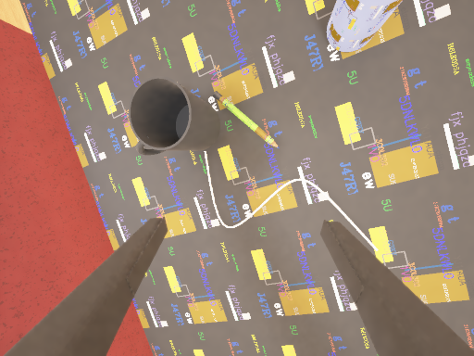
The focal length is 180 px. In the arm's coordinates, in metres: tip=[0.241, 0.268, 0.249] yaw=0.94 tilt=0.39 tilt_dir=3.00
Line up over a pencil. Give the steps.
Pencil: pixel (244, 119)
Spot straight below the gripper: (269, 170)
Gap right in the picture ~ -0.044 m
Gap up in the picture ~ 0.087 m
Picture right, in the arm's axes = (cos(yaw), sin(yaw)) = (cos(0.94), sin(0.94)) = (0.590, 0.808)
Picture up, in the arm's axes = (-sin(yaw), cos(yaw)) = (-0.808, 0.590)
Move = gap right * picture right + gap up * picture up = -0.044 * (0.590, 0.808) + 0.087 * (-0.808, 0.590) = (-0.096, 0.016) m
Goal = tip + move = (0.241, 0.268) + (-0.096, 0.016) = (0.145, 0.284) m
Distance to move = sqrt((-0.096)**2 + 0.016**2) = 0.097 m
Lined up to begin with (within 0.02 m)? 0.097 >= 0.02, so no
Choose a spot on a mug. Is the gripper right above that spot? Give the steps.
Mug: pixel (169, 118)
Spot straight below the gripper: (269, 170)
Gap right in the picture ~ -0.178 m
Gap up in the picture ~ 0.091 m
Picture right, in the arm's axes = (cos(yaw), sin(yaw)) = (cos(0.94), sin(0.94)) = (0.590, 0.808)
Picture up, in the arm's axes = (-sin(yaw), cos(yaw)) = (-0.808, 0.590)
Move = gap right * picture right + gap up * picture up = -0.178 * (0.590, 0.808) + 0.091 * (-0.808, 0.590) = (-0.179, -0.090) m
Goal = tip + move = (0.241, 0.268) + (-0.179, -0.090) = (0.062, 0.178) m
Distance to move = sqrt((-0.179)**2 + (-0.090)**2) = 0.200 m
Lined up (within 0.02 m)? 0.200 >= 0.02, so no
